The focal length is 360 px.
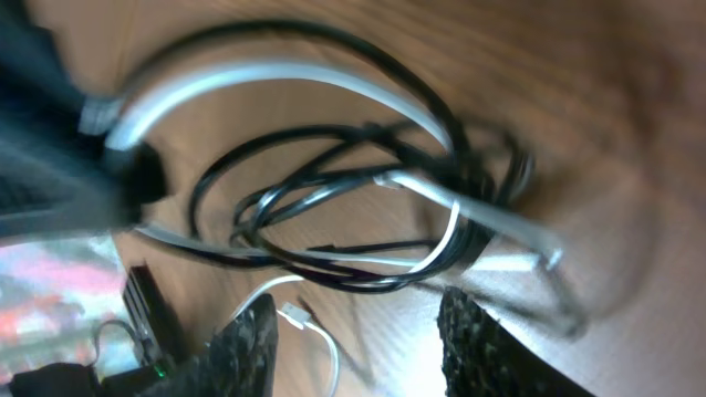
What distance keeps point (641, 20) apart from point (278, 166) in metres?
0.278

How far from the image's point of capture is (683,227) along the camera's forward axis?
0.156 m

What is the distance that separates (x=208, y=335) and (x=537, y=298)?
1.202ft

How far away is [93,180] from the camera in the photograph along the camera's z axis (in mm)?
80

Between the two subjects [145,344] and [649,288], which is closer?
[649,288]

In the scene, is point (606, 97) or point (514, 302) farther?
point (514, 302)

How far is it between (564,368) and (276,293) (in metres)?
0.239

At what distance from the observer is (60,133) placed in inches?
3.34

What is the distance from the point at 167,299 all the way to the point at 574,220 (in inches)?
19.81

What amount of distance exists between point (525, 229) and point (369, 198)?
0.112 meters

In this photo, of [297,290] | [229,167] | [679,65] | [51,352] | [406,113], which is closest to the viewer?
[679,65]

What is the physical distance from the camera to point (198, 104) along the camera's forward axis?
465 mm

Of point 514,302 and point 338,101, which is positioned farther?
point 338,101

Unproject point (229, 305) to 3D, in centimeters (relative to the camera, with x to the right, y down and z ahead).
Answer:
(-13.5, 11.7, 39.1)

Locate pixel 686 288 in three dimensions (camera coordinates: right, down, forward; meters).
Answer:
(0.143, 0.038, 0.154)

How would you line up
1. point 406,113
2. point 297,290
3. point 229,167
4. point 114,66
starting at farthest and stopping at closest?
point 114,66
point 229,167
point 297,290
point 406,113

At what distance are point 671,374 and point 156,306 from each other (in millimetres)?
539

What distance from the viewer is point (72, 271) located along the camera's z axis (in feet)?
2.841

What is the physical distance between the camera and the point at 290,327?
0.324 m

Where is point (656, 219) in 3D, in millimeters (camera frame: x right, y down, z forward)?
(137, 9, 162)

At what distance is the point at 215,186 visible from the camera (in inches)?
16.68

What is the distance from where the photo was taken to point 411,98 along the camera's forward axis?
251 mm

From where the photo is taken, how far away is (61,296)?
881mm
